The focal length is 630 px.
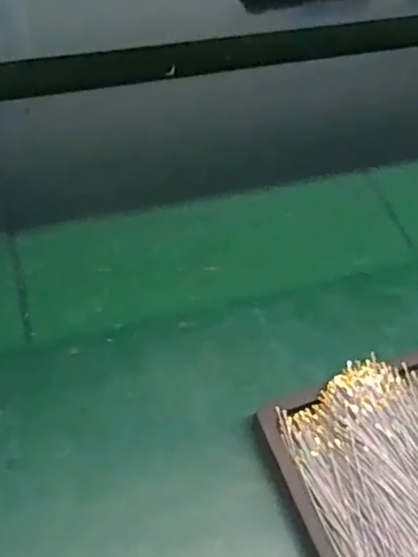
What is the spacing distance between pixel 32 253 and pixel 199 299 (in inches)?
5.76

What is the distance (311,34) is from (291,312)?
36.6cm

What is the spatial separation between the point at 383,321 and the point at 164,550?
0.786 feet

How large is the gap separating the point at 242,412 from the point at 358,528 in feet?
0.35

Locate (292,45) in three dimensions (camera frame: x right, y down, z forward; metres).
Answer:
(0.093, -0.259, 0.705)

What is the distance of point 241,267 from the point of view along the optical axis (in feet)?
1.70

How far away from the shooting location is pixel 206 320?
1.582 feet

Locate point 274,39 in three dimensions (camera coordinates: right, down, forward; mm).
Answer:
(72, -263, 699)

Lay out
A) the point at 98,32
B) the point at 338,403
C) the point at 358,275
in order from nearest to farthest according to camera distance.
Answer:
the point at 338,403
the point at 358,275
the point at 98,32

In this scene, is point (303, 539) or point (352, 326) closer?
point (303, 539)

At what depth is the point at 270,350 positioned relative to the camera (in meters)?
0.47

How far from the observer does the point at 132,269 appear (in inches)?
20.52

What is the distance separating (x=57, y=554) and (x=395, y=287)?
323 millimetres

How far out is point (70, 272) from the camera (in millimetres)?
515

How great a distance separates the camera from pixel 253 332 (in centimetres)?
47.8

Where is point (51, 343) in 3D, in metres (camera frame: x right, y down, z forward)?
(-0.116, 0.048, 0.469)

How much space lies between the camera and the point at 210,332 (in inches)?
18.74

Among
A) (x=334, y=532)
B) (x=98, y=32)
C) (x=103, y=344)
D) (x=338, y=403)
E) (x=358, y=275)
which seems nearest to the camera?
(x=334, y=532)

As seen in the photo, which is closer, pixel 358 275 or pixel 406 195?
pixel 358 275

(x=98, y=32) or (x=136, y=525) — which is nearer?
(x=136, y=525)

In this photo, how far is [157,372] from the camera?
1.494 ft

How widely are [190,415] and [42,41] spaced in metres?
0.54

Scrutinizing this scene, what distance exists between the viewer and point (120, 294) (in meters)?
0.50
